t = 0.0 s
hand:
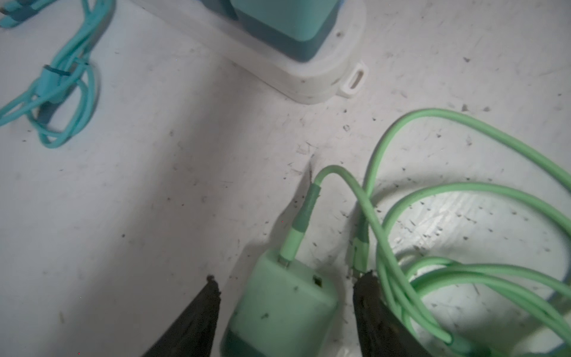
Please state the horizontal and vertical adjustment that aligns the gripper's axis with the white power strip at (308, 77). right 0.5 inches, up 3.3 inches
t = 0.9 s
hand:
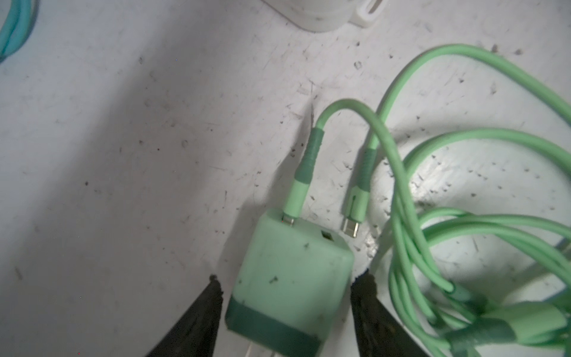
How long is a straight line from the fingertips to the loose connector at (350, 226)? 1.7 inches
